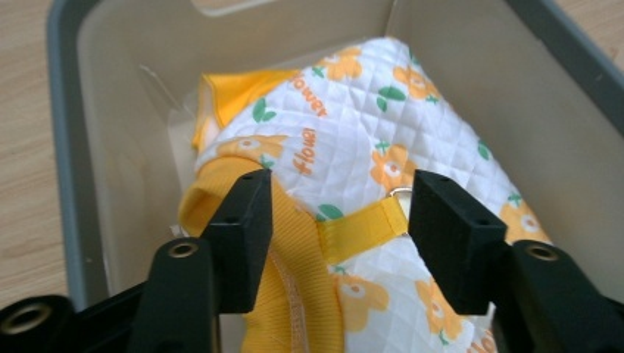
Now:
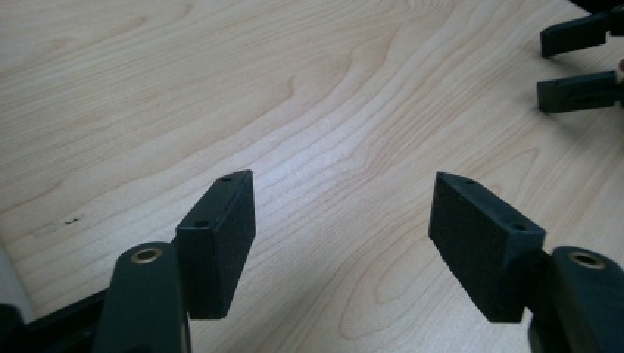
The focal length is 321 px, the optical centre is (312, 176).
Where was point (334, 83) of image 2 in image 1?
out of view
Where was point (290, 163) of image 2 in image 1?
out of view
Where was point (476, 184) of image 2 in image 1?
on the gripper
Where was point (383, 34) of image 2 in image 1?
out of view
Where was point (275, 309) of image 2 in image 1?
out of view
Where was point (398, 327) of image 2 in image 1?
out of view
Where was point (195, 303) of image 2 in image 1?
on the gripper
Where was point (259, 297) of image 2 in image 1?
out of view
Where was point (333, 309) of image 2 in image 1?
out of view
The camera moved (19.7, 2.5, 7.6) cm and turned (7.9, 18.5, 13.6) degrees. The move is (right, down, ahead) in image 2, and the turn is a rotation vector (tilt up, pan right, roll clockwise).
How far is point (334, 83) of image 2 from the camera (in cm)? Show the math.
Match in image 1: out of view, so can't triangulate
Depth: about 20.6 cm
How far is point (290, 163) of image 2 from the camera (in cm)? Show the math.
Match in image 1: out of view, so can't triangulate
Depth: about 16.9 cm
